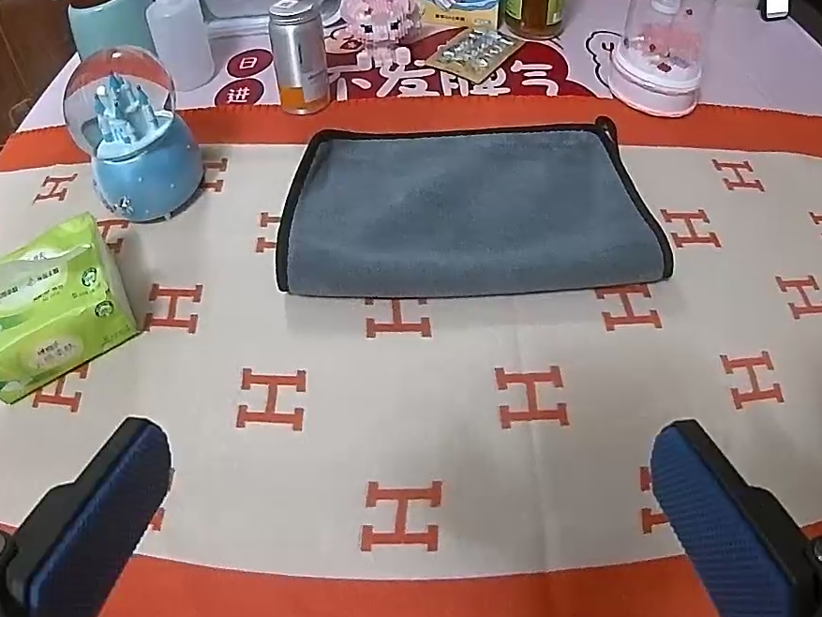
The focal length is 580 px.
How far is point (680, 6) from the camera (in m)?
0.48
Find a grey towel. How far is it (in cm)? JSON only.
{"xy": [472, 212], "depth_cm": 45.7}
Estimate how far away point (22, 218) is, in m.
0.49
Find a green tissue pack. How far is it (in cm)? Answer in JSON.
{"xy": [47, 306], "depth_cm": 35.2}
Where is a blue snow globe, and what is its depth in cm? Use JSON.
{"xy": [136, 146], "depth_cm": 43.3}
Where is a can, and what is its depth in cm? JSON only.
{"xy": [299, 56], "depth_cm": 52.0}
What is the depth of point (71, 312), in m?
0.35
